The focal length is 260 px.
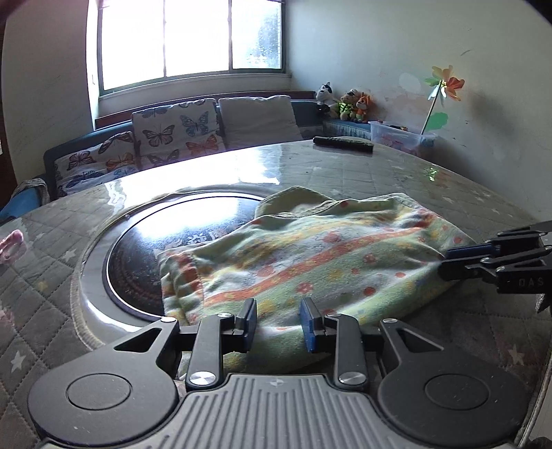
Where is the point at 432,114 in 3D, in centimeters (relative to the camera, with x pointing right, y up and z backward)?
(94.6, 78.7, -121.8)

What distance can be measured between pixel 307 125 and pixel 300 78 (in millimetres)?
871

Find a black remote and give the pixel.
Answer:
(343, 144)

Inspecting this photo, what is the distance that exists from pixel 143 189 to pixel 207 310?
0.34 metres

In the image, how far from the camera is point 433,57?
1.15 meters

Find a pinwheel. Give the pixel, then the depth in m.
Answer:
(444, 83), 1.071 m

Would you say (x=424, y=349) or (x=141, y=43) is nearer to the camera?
(x=424, y=349)

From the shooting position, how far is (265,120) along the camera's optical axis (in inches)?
69.79

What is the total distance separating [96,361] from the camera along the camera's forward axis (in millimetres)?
55

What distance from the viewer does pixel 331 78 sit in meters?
2.04

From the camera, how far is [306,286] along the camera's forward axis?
0.608 feet

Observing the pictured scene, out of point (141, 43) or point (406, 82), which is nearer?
point (406, 82)

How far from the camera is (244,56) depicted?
2260 mm

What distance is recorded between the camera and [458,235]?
0.23 m

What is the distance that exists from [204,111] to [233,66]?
1217mm

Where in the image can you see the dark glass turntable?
(145,256)

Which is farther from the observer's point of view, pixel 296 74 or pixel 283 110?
pixel 296 74

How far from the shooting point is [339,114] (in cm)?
198.1

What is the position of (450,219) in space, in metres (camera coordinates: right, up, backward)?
(0.253, 0.034, -0.314)

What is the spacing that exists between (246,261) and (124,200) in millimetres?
299
